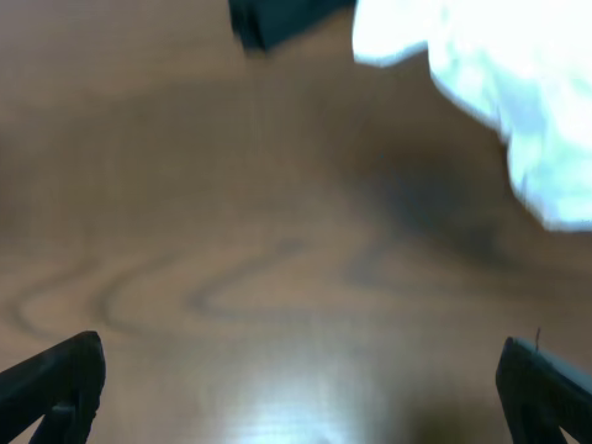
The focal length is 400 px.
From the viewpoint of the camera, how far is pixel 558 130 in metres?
0.301

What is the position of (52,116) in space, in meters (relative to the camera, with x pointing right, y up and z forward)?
(-0.265, 0.115, 0.435)

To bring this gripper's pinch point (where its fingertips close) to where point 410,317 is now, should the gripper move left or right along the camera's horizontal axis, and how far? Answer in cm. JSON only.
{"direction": "right", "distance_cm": 8.7}

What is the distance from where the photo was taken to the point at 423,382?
29.4 cm

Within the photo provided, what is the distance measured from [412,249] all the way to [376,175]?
0.069 m

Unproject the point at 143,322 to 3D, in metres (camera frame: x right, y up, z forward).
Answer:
(-0.134, -0.089, 0.354)

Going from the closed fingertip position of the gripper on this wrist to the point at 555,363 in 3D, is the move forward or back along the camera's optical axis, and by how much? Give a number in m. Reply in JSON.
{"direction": "back", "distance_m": 0.018}

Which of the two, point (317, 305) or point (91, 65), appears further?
point (91, 65)

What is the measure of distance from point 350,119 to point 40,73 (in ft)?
1.188

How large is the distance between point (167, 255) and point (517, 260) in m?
0.292

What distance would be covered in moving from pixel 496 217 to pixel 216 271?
0.770 feet

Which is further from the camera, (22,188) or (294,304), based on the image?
(22,188)

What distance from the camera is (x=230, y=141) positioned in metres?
0.379

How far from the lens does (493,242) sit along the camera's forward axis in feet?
1.007

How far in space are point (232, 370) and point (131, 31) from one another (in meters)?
0.374

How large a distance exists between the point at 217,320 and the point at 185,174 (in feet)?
0.459

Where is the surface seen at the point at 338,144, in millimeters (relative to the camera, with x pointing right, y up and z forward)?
(38, 68, 354)

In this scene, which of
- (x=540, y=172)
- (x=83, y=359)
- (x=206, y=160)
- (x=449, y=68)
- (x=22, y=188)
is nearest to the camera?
(x=83, y=359)

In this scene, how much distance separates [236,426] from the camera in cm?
31.5

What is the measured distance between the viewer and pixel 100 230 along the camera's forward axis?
15.21 inches

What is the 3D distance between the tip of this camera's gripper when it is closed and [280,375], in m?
0.239

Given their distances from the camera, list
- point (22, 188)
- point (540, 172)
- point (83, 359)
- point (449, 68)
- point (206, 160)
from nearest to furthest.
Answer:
point (83, 359)
point (540, 172)
point (449, 68)
point (206, 160)
point (22, 188)

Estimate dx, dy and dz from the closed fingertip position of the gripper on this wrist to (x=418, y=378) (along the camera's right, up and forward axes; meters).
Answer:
(0.090, -0.081, 0.200)

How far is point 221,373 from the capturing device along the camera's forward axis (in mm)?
328

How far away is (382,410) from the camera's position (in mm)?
295

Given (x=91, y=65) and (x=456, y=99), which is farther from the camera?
(x=91, y=65)

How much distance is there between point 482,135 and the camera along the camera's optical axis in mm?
329
